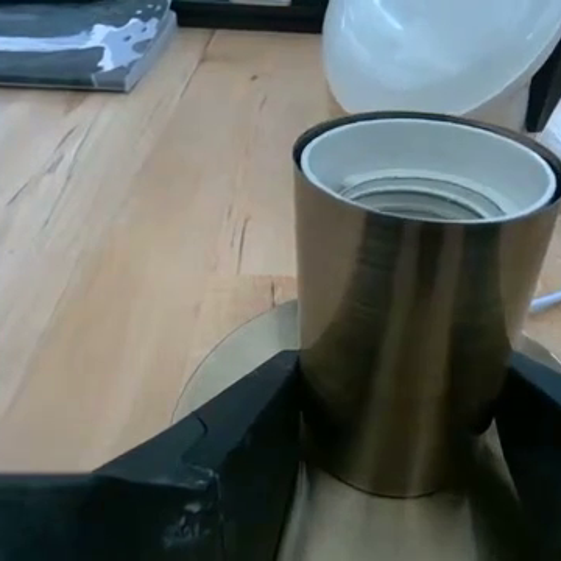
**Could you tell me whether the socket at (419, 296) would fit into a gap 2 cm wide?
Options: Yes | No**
No

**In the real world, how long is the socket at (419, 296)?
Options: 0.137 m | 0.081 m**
0.081 m

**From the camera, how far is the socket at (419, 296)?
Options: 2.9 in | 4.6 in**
2.9 in

